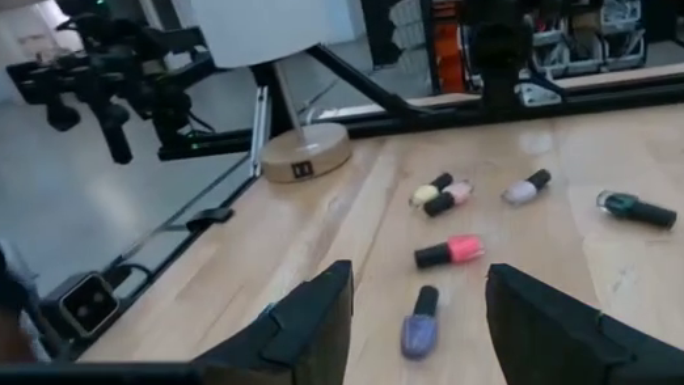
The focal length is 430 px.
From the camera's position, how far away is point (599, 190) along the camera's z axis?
404mm

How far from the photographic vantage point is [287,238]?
474 mm

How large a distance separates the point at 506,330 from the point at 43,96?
0.772 metres

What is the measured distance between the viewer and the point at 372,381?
27.6 cm

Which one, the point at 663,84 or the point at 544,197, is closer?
the point at 544,197

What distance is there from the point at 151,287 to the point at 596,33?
218.5 centimetres

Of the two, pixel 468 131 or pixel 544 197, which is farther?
pixel 468 131

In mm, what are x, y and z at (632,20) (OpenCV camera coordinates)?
(1308, -778, 1817)

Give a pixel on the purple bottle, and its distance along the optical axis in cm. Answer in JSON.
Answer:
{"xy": [418, 324], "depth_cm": 29.2}

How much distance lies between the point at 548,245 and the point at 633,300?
84 millimetres

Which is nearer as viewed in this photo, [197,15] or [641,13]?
[197,15]

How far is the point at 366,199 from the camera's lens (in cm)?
51.2

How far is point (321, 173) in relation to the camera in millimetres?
604

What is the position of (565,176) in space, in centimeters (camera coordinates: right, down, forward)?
(24.4, -1.8, 44.3)

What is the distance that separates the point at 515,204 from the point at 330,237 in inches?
7.63

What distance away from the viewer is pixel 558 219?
1.248 feet

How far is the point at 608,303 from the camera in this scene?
280 mm

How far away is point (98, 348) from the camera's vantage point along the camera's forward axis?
38.2cm
